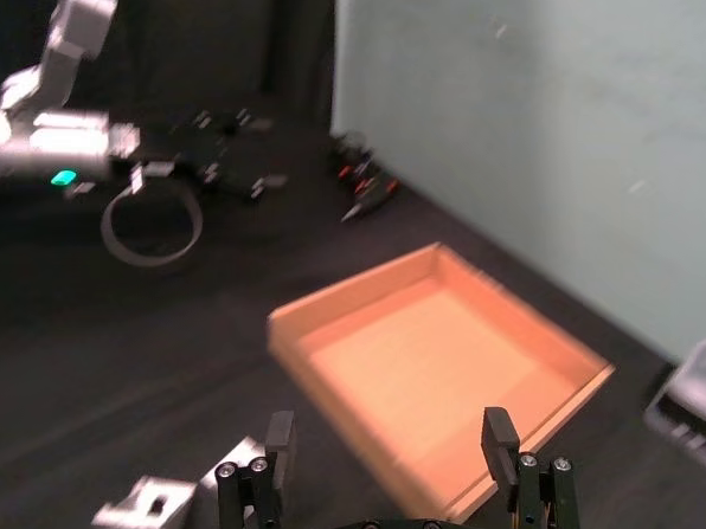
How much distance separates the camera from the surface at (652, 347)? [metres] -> 0.468 m, roughly.
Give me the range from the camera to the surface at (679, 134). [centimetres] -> I'd estimate 62.4 cm.
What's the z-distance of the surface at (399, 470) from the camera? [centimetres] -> Estimated at 29.2 cm.
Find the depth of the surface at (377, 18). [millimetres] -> 1010 mm, roughly.
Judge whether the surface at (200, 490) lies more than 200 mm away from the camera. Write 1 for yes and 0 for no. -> 1
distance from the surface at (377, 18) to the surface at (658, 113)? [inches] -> The distance is about 24.4 in.
